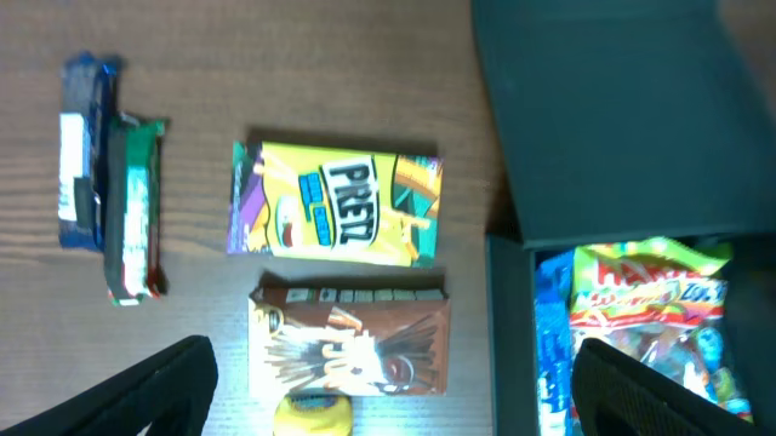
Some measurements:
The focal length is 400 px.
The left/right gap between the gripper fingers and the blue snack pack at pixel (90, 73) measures 20.9 centimetres left.
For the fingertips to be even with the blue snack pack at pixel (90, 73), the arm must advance 21.6 centimetres.
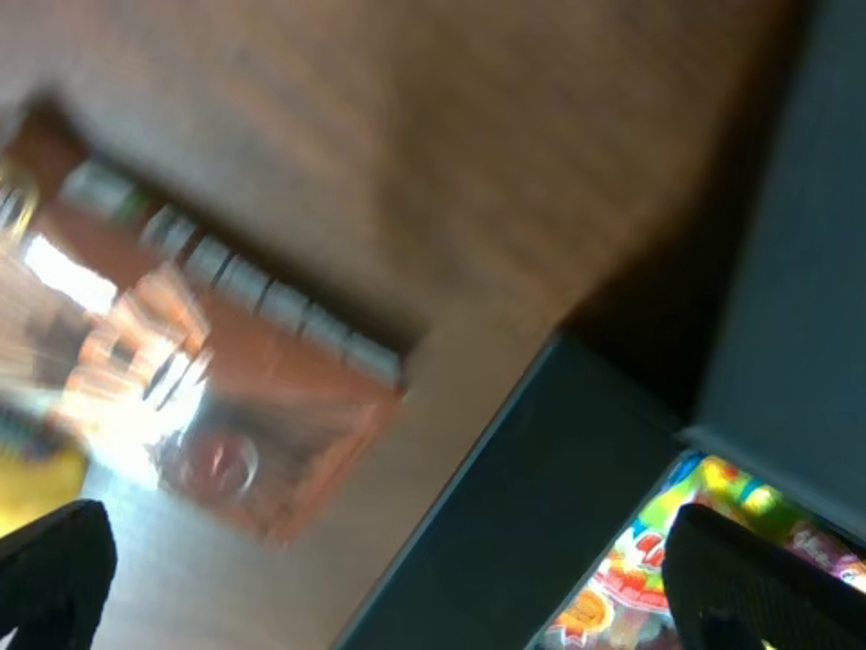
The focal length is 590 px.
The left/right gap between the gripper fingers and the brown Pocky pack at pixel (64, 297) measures 8.7 centimetres left.
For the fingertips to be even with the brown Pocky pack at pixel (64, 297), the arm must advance 7.7 centimetres.
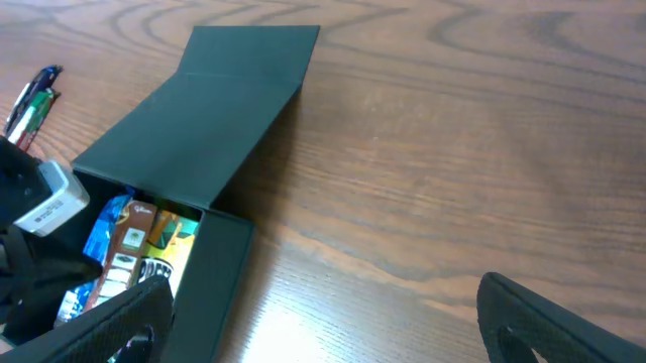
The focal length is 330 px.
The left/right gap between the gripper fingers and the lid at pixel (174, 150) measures 15.1 centimetres left.
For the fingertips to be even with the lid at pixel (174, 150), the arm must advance 24.3 centimetres.
